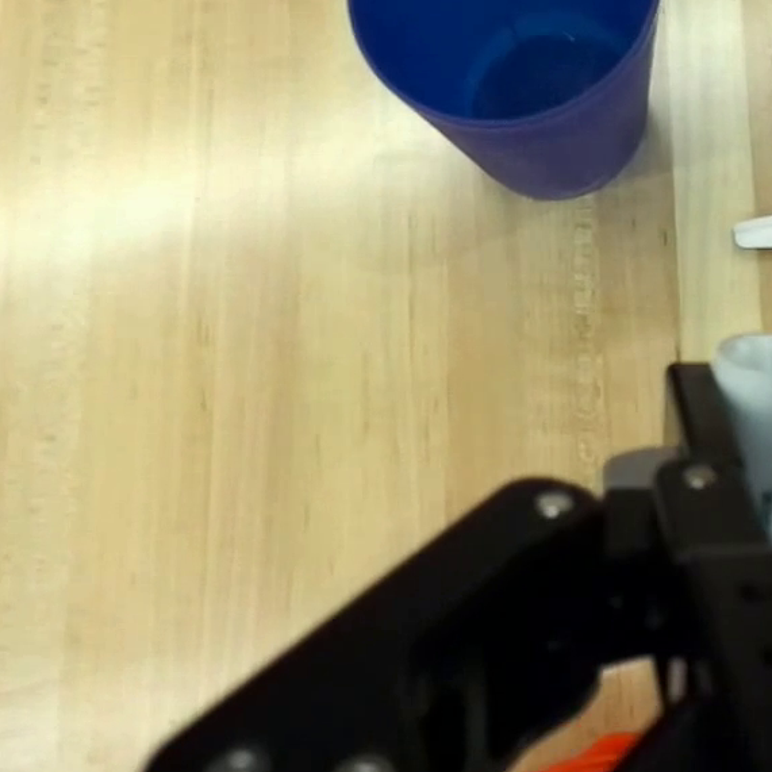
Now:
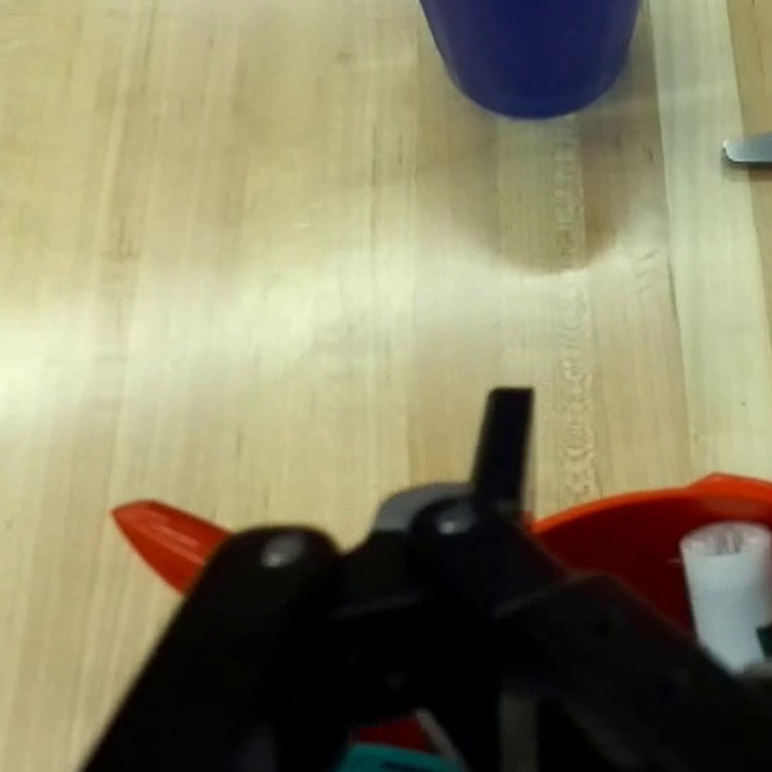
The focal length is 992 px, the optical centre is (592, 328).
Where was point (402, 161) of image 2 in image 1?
[435, 247]
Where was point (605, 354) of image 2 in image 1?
[618, 438]
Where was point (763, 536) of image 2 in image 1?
hidden
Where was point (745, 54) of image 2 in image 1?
[761, 120]
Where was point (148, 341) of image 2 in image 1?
[228, 423]
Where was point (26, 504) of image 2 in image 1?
[146, 566]
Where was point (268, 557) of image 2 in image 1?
on the gripper
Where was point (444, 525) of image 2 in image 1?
on the gripper
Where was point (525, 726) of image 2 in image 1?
on the gripper
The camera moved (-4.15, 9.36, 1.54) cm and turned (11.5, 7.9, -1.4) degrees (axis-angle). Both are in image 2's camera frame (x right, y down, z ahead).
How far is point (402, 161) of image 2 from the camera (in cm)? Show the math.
In image 1: (435, 247)
Lens distortion: small
Without the rotation = (435, 247) rotated by (-11.5, -7.9, 1.4) degrees = (289, 442)
Disparity in y = 442 - 161 = 281 px
Pixels from centre = 442 - 328 = 114 px
Depth = (focal length * move down - pixels from centre * move ahead) / disparity = (992 * 9.36 - 114 * 1.54) / 281 = (9285.12 - 175.56) / 281 = 9109.56 / 281 = 32.4 cm
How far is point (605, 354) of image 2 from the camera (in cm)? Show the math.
In image 1: (618, 438)
Lens distortion: small
Without the rotation = (618, 438) rotated by (-11.5, -7.9, 1.4) degrees = (473, 648)
Disparity in y = 648 - 354 = 294 px
Pixels from centre = 648 - 328 = 320 px
Depth = (focal length * move down - pixels from centre * move ahead) / disparity = (992 * 9.36 - 320 * 1.54) / 294 = (9285.12 - 492.8) / 294 = 8792.32 / 294 = 29.9 cm
